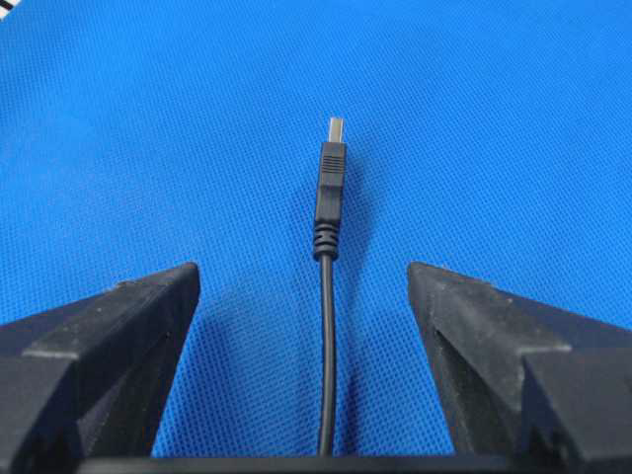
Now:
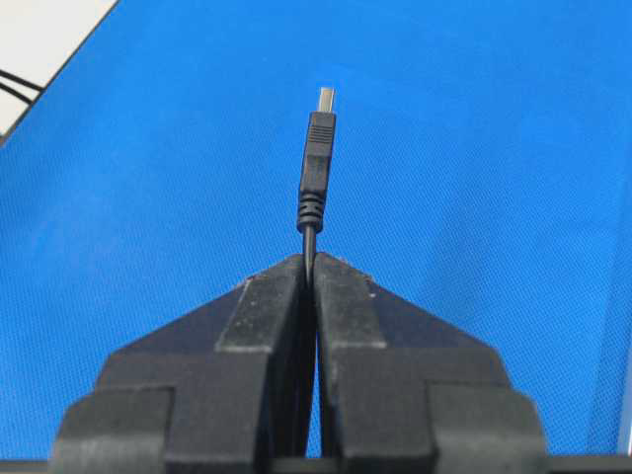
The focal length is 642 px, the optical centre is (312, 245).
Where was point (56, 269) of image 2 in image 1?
[20, 201]
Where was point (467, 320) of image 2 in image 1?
[541, 258]
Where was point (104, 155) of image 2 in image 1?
[86, 75]
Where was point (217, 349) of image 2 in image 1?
on the gripper
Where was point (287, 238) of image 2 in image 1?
[308, 165]
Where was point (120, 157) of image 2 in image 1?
[106, 78]
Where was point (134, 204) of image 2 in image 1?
[120, 128]
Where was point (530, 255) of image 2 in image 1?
[616, 182]
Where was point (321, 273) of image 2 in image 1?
moved
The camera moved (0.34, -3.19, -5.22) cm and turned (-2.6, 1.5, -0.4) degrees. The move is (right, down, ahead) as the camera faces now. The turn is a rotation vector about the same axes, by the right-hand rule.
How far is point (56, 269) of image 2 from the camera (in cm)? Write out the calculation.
In image 1: (20, 201)
Lens distortion: small
Corrected for the turn = (20, 201) rotated by (2.6, -1.5, 0.4) degrees = (-1, 169)
Disparity in y = 169 - 269 = -100 px
Pixels from centre = 169 - 245 = -76 px
Depth = (focal length * move down - pixels from centre * move ahead) / disparity = (642 * (-3.19) - (-76) * (-5.22)) / (-100) = (-2047.98 - 396.72) / (-100) = -2444.7 / (-100) = 24.4 cm
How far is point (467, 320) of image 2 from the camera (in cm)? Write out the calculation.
In image 1: (541, 258)
Lens distortion: small
Corrected for the turn = (541, 258) rotated by (2.6, -1.5, 0.4) degrees = (522, 230)
Disparity in y = 230 - 320 = -90 px
Pixels from centre = 230 - 245 = -15 px
Depth = (focal length * move down - pixels from centre * move ahead) / disparity = (642 * (-3.19) - (-15) * (-5.22)) / (-90) = (-2047.98 - 78.3) / (-90) = -2126.28 / (-90) = 23.6 cm
